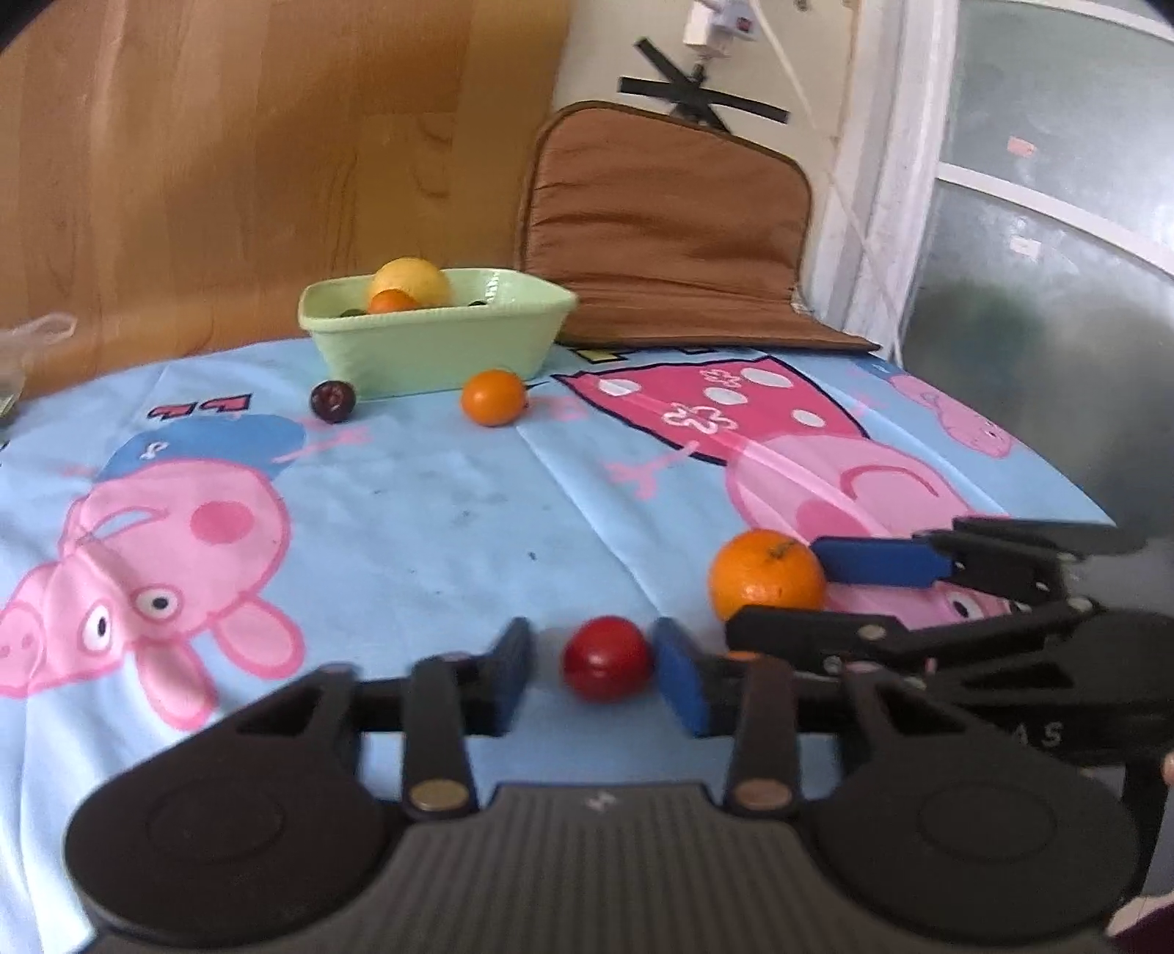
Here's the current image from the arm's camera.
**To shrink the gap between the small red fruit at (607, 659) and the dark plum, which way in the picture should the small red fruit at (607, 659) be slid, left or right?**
left

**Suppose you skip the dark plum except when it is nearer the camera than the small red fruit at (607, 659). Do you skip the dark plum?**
yes

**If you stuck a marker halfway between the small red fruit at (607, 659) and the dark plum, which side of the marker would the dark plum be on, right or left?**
left

